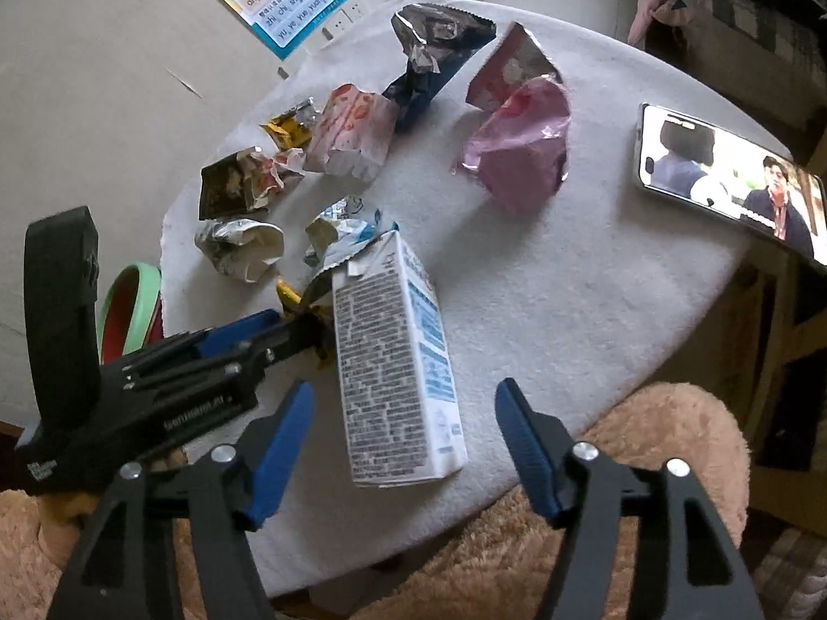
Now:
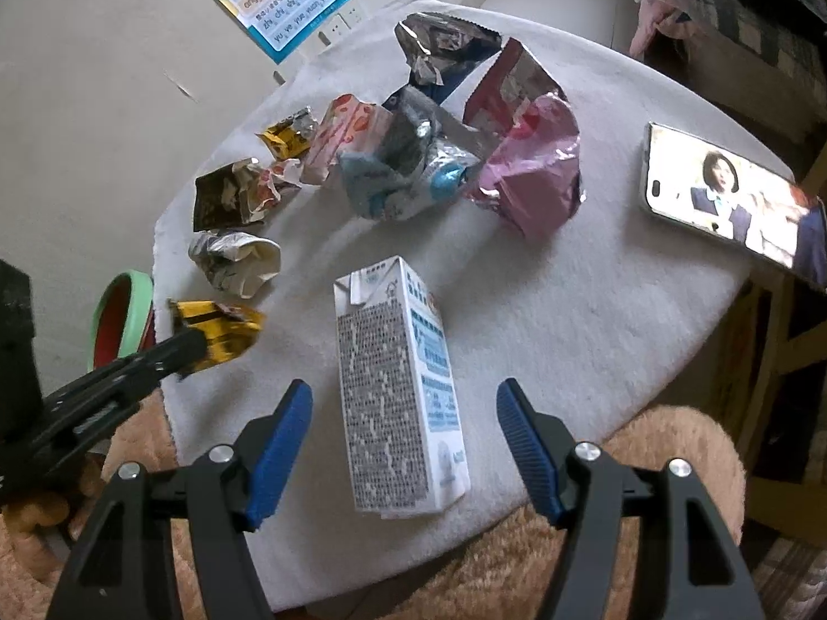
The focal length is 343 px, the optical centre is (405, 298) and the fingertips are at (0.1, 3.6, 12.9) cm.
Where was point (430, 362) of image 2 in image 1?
[427, 333]
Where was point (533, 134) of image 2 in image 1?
[522, 114]
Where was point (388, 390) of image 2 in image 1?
[386, 356]
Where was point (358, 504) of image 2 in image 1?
[356, 475]
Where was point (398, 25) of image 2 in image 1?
[394, 17]
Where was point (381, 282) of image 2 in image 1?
[378, 255]
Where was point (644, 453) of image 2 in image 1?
[643, 428]
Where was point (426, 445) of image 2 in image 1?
[425, 410]
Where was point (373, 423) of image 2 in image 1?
[371, 391]
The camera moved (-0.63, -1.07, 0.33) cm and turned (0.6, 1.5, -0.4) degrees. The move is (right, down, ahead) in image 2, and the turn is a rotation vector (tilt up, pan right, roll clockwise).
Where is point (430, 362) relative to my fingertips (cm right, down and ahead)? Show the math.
Match in image 1: (427, 333)
Lens distortion: small
Without the rotation = (427, 333) rotated by (-0.6, -1.5, 0.4) degrees = (418, 337)
Parallax in y = 337 - 362 = -25 px
Pixels from centre = 337 - 298 = 39 px
Depth = (focal length × move down - pixels from centre × move ahead) / parallax = (343 × (-1.07) - 39 × 0.33) / (-25) = (-367.01 - 12.87) / (-25) = -379.88 / (-25) = 15.2 cm
Right of the camera = (x - centre x) × depth / focal length = (430 - 405) × 15.2 / 343 = 1.1 cm
Down from the camera = (y - centre y) × depth / focal length = (362 - 298) × 15.2 / 343 = 2.8 cm
Offset = (right, down, depth) - fingertips = (1.1, 2.8, 15.2) - (0.1, 3.6, 12.9) = (1.0, -0.8, 2.3) cm
Would closing now pinch that exact spot? no
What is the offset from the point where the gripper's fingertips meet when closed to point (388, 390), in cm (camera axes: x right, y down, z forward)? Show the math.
Match in image 1: (386, 356)
Lens distortion: small
Without the rotation = (386, 356) rotated by (-0.6, -1.5, 0.4) degrees = (377, 360)
Parallax in y = 360 - 390 = -30 px
Pixels from centre = 360 - 298 = 62 px
Depth = (focal length × move down - pixels from centre × move ahead) / parallax = (343 × (-1.07) - 62 × 0.33) / (-30) = (-367.01 - 20.46) / (-30) = -387.47 / (-30) = 12.9 cm
Right of the camera = (x - centre x) × depth / focal length = (388 - 405) × 12.9 / 343 = -0.6 cm
Down from the camera = (y - centre y) × depth / focal length = (390 - 298) × 12.9 / 343 = 3.5 cm
Offset = (right, down, depth) - fingertips = (-0.6, 3.5, 12.9) - (0.1, 3.6, 12.9) = (-0.7, -0.1, 0.0) cm
Would closing now pinch that exact spot? yes
